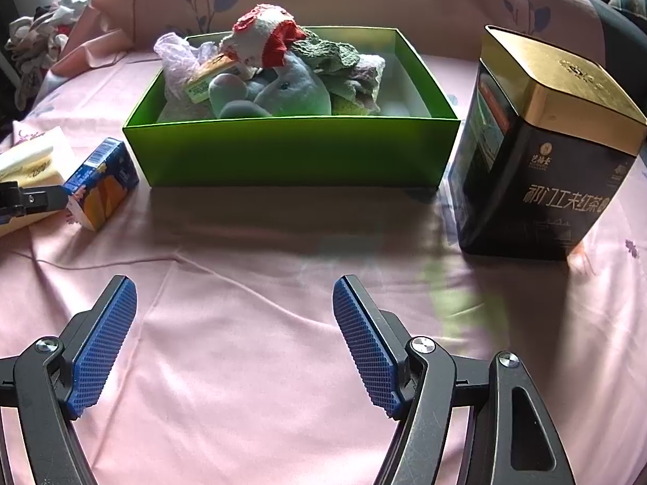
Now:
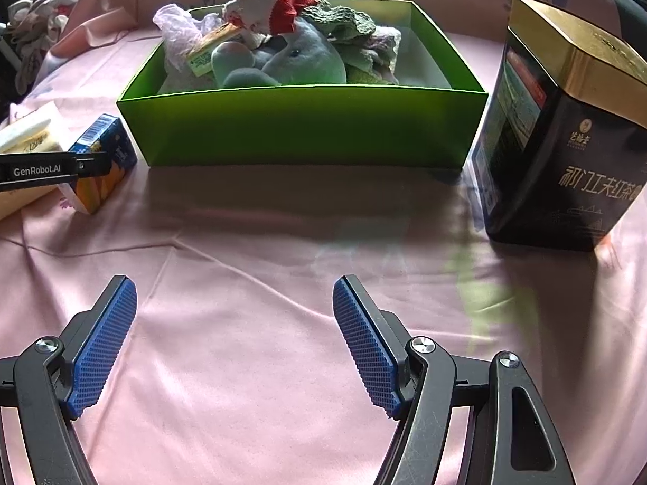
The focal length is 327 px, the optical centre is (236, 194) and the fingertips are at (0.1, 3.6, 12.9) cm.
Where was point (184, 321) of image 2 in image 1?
[184, 326]
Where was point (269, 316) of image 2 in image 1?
[259, 321]
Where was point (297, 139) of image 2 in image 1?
[286, 164]
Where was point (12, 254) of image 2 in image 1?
[22, 266]
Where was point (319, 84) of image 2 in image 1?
[306, 115]
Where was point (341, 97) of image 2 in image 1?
[326, 127]
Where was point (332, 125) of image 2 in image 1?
[317, 152]
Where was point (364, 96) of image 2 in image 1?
[346, 126]
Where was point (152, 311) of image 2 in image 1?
[156, 318]
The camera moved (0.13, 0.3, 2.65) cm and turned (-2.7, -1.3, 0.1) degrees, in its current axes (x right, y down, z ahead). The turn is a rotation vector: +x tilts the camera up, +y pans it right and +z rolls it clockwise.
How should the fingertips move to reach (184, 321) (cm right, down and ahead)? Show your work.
Same point in image 1: (184, 326)
Lens distortion: too large to triangulate
Estimated depth ≈ 18.0 cm
Right of the camera ≈ -3.0 cm
Down from the camera ≈ 7.5 cm
From the fingertips = (right, down, depth) − fingertips = (-3.0, 7.5, 18.0) − (0.1, 3.6, 12.9) = (-3.1, 3.9, 5.1) cm
If I closed now, would that point be between the fingertips? no
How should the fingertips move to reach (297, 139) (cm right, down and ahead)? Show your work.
Same point in image 1: (286, 164)
Lens distortion: small
Corrected for the turn = (286, 164) rotated by (2.7, 1.3, -0.1) degrees = (294, 148)
Parallax in y = 148 − 139 = 9 px, too small to triangulate
Estimated depth ≈ 22.8 cm
Right of the camera ≈ 4.4 cm
Down from the camera ≈ -3.9 cm
From the fingertips = (right, down, depth) − fingertips = (4.4, -3.9, 22.8) − (0.1, 3.6, 12.9) = (4.3, -7.5, 9.9) cm
If I closed now, would that point be between the fingertips? no
